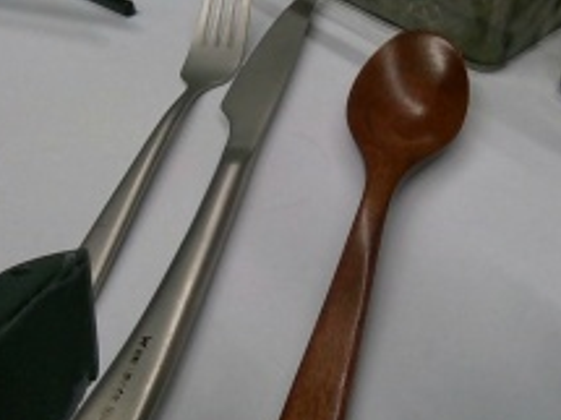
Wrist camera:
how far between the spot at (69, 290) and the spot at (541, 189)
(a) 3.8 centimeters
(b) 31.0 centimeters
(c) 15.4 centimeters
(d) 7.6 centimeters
(c)
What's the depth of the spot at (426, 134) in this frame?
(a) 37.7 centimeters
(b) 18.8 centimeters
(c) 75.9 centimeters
(b)
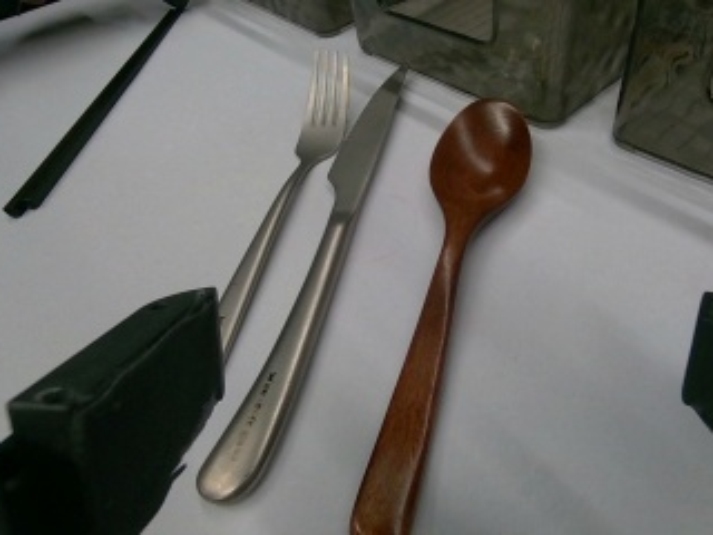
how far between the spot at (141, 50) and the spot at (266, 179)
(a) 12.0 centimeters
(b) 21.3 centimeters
(b)
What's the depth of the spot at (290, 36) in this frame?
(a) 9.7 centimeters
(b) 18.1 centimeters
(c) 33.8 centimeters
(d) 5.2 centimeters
(c)
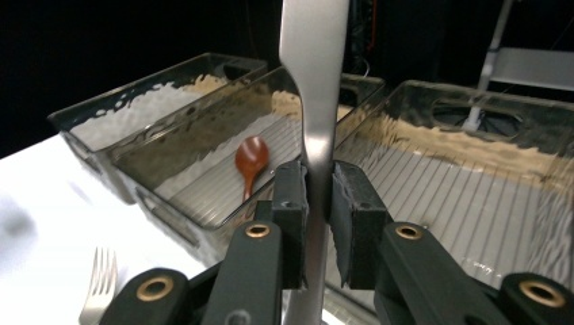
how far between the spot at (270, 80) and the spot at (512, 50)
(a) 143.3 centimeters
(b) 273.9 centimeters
(a)
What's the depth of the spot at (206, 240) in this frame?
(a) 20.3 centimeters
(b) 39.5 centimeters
(a)
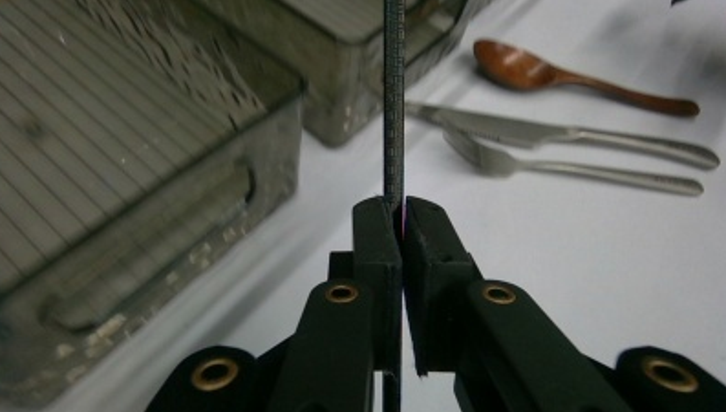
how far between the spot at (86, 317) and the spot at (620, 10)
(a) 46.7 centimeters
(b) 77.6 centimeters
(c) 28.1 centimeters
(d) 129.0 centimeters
(a)
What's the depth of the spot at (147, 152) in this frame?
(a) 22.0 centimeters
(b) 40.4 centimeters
(a)
